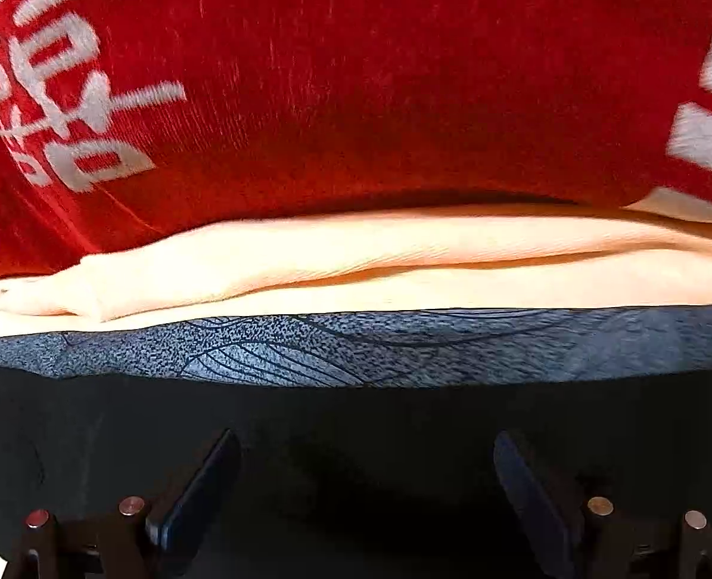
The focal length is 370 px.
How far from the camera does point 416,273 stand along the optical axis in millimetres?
134

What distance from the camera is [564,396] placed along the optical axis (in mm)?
119

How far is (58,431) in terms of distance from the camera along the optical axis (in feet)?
0.480

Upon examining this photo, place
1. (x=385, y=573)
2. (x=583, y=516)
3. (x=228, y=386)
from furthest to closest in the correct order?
(x=228, y=386)
(x=385, y=573)
(x=583, y=516)

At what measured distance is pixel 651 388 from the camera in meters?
0.113

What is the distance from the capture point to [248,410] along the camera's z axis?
13.7 centimetres

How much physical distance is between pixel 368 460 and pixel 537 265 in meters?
0.095

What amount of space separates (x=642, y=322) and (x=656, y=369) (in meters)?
0.021

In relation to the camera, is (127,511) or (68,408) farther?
(68,408)

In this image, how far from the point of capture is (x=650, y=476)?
0.096m

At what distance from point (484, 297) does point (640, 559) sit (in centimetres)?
10.3

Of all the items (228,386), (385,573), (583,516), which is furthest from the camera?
(228,386)

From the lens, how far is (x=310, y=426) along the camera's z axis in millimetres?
131

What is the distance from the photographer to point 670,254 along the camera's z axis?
0.115 m

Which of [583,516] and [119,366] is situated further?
[119,366]

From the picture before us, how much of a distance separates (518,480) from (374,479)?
5.4cm

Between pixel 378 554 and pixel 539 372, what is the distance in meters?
0.090

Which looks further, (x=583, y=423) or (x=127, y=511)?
(x=583, y=423)

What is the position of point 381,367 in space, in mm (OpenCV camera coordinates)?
(9, 29, 135)

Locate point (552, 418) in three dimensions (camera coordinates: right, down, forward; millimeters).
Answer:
(73, 47, 117)

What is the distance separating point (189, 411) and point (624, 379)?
183mm

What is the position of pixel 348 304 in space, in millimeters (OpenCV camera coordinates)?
(-3, 6, 139)

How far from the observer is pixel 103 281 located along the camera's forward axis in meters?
0.152
